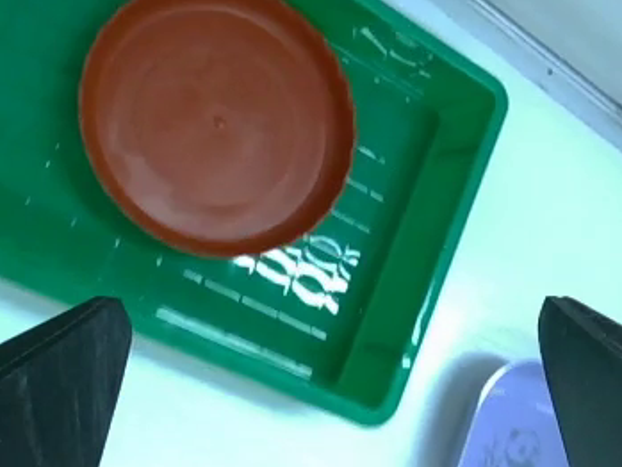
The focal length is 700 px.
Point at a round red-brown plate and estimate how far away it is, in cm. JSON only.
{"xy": [220, 125], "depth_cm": 44.1}
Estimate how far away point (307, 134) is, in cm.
46.5
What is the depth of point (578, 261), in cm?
57.4
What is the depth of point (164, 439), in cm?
42.4
